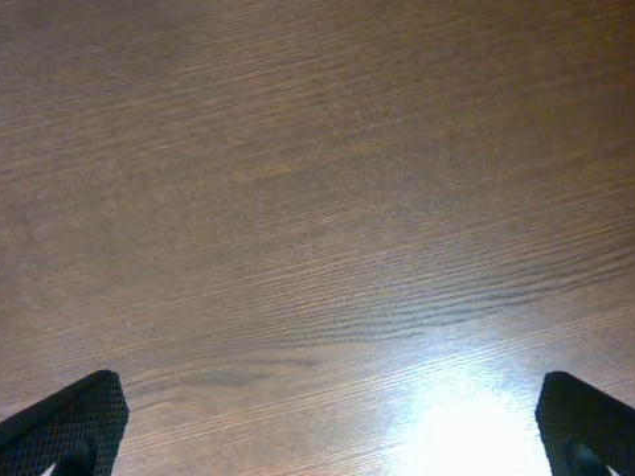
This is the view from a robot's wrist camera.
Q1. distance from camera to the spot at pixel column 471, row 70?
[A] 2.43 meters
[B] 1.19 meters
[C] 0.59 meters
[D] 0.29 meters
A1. [D] 0.29 meters

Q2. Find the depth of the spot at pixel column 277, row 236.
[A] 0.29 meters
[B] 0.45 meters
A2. [A] 0.29 meters

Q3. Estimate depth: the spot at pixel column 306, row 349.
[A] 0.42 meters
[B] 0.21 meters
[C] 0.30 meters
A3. [C] 0.30 meters

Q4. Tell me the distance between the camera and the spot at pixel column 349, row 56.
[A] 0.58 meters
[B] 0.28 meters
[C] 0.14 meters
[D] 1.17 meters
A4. [B] 0.28 meters

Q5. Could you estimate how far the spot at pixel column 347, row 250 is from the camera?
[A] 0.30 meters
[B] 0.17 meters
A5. [A] 0.30 meters

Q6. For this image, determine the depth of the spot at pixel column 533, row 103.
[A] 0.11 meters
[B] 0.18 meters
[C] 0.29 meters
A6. [C] 0.29 meters

